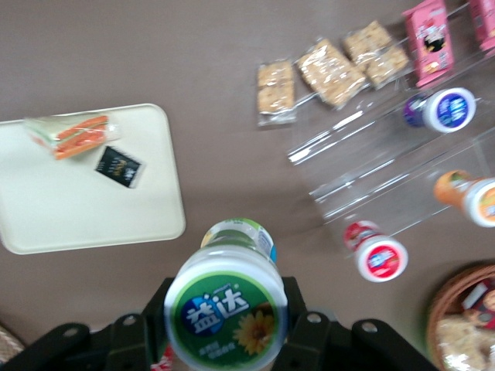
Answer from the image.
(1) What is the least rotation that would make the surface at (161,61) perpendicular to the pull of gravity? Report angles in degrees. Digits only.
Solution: 0
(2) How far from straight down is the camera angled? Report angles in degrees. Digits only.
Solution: 12
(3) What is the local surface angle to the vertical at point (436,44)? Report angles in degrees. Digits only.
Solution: 87
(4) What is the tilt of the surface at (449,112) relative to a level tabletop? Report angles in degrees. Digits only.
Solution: 1
